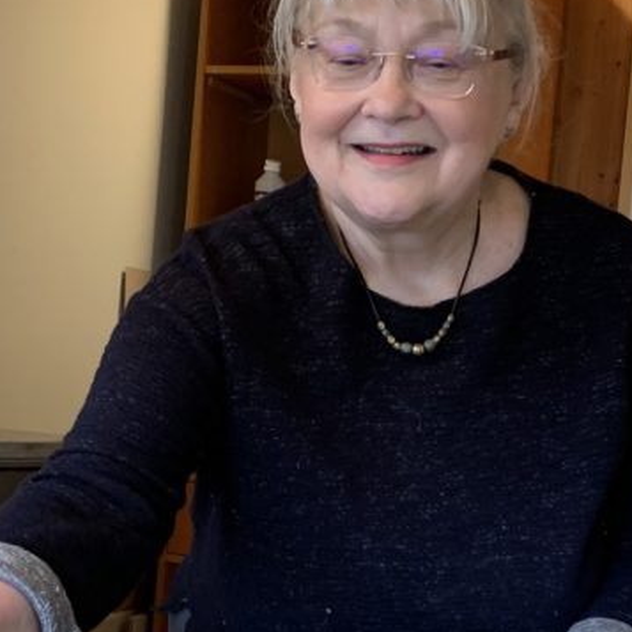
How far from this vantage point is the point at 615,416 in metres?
1.47

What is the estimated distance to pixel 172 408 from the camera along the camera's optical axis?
4.52ft

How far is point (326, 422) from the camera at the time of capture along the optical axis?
4.75ft

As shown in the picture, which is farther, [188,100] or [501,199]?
[188,100]

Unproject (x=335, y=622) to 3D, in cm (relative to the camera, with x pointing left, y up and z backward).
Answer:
(-2, -28, -142)

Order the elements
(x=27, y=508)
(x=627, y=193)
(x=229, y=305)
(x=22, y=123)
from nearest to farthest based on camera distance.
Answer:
(x=27, y=508), (x=229, y=305), (x=22, y=123), (x=627, y=193)

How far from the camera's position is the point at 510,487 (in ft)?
4.72

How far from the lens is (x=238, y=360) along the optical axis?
56.8 inches

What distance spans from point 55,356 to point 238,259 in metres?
2.09

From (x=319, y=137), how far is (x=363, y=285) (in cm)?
17

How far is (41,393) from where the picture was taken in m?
3.48

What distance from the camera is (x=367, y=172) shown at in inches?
54.3

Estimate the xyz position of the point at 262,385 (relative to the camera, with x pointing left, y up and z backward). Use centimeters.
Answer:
(5, -6, -145)

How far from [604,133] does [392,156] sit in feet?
9.45

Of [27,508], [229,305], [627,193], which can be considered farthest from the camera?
[627,193]

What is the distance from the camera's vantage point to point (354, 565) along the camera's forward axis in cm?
142

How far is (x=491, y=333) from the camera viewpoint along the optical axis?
1483mm

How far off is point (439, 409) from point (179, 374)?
9.8 inches

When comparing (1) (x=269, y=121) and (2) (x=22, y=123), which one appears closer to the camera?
(2) (x=22, y=123)

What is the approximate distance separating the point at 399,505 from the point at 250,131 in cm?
290

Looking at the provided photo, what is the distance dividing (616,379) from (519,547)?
194 millimetres

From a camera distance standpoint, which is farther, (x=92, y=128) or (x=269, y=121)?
(x=269, y=121)

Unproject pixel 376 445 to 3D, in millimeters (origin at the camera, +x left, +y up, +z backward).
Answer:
(-56, -120, -1437)
